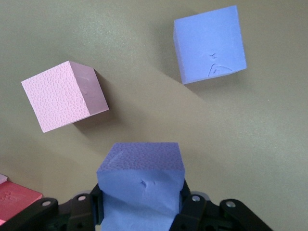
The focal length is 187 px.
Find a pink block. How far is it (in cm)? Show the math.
Pixel: (65, 95)
Opposite edges: (32, 106), (98, 81)
Size in the image = sqrt((98 - 32)^2 + (106 - 81)^2) = 71 px
True size ≈ 8.2 cm
Distance = focal length * true size / size in the image = 187 * 8.2 / 71 = 21.6 cm
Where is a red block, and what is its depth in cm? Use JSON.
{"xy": [15, 202], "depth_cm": 25.6}
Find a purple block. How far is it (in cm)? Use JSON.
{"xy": [140, 184], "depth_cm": 12.7}
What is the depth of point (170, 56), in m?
0.242
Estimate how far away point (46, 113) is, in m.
0.201
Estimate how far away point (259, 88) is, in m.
0.238
